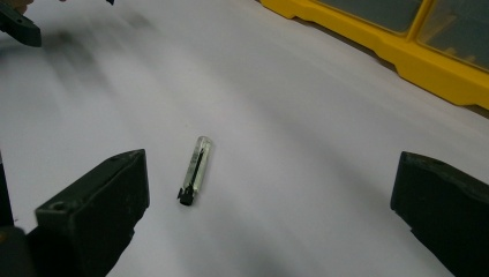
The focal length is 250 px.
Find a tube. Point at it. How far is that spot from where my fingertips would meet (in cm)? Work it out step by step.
Where the fingertips would meet: pixel (263, 153), depth ≈ 11.2 cm
Tube: pixel (194, 170), depth ≈ 17.7 cm
Forward = object depth - fingertip depth = 17.7 - 11.2 = 6.5 cm
Right of the fingertips ≈ -4.4 cm
Down from the fingertips ≈ 1.6 cm
Distance = √(forward² + right² + down²) = √(6.5² + (-4.4)² + 1.6²) = 8.0 cm
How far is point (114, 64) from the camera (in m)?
0.273
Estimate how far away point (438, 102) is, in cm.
20.1
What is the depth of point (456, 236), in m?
0.069
